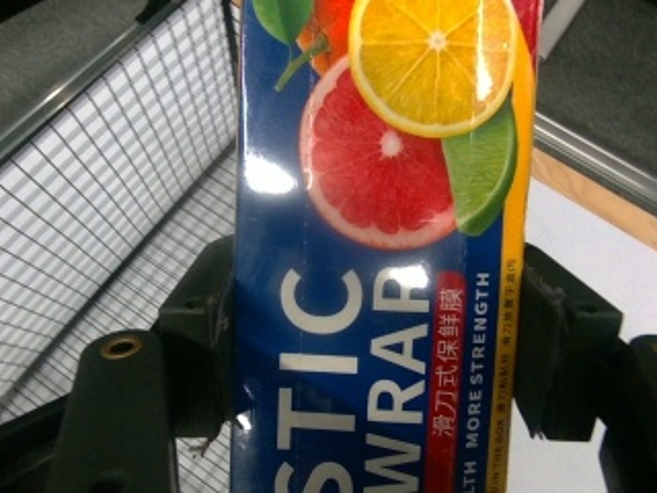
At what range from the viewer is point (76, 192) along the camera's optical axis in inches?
10.63

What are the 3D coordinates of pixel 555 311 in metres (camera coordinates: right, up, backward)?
(0.033, -0.010, -0.066)

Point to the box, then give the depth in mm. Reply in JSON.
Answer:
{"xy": [380, 255], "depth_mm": 70}

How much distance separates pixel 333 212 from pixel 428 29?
0.105ft

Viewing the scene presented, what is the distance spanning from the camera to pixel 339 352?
0.070 m

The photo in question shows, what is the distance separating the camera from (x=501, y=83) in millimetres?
69

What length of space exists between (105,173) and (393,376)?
271mm

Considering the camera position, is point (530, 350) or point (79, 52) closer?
point (530, 350)

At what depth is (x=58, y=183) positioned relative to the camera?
254mm

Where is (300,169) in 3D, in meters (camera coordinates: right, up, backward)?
(-0.004, 0.012, -0.071)

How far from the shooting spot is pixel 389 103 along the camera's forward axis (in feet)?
0.228

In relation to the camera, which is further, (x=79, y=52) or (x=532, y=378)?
(x=79, y=52)

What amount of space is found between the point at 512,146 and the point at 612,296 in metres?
0.381

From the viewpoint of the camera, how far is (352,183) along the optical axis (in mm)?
70

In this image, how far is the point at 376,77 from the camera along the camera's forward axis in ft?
0.228

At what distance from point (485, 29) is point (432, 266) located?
1.48 inches

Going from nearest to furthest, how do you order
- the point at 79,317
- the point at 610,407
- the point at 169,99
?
the point at 610,407, the point at 169,99, the point at 79,317

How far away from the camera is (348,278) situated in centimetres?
7.0
